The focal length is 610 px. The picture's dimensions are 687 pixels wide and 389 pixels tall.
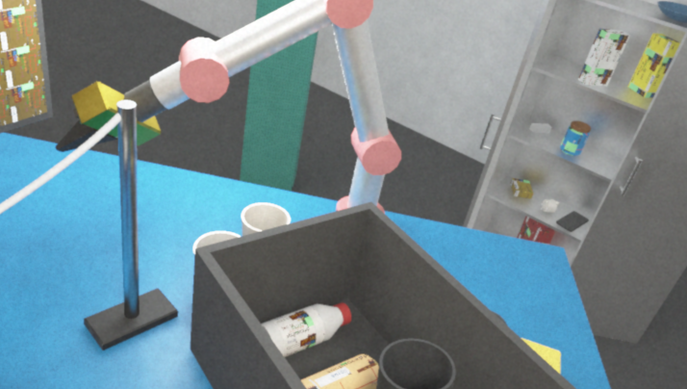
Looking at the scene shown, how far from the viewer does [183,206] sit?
1.03 m

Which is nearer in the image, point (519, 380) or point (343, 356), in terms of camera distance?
point (519, 380)

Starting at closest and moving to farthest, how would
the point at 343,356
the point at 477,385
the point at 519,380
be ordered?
the point at 519,380 → the point at 477,385 → the point at 343,356

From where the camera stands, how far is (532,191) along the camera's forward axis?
2.43m

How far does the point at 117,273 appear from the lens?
2.865 ft

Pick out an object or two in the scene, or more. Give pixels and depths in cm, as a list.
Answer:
- bottle [306,326]: 78.8 cm

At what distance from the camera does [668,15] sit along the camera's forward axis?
6.125ft

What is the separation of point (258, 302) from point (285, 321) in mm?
44

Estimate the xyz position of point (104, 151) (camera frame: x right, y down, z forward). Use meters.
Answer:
(-1.068, -0.191, 2.676)

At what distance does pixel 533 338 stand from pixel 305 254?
1.252 ft

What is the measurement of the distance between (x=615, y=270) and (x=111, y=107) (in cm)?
181.7

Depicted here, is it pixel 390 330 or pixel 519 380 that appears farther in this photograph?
pixel 390 330

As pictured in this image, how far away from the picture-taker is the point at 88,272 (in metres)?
0.86

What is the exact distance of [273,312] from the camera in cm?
82.6

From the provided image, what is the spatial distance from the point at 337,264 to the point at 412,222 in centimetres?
30.0

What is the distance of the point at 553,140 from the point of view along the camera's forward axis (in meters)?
2.29

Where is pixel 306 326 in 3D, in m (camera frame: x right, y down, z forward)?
(-0.048, 0.172, 0.788)

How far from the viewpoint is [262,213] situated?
0.92 m
